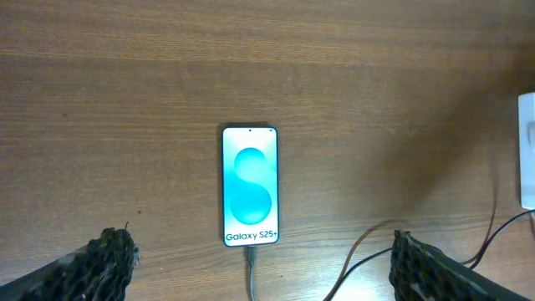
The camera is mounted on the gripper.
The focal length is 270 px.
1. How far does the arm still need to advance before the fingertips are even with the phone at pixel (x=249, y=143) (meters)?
0.259 meters
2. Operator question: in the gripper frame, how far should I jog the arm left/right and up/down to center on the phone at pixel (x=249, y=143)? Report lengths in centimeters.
left by 2.4 centimeters, down by 7.8 centimeters
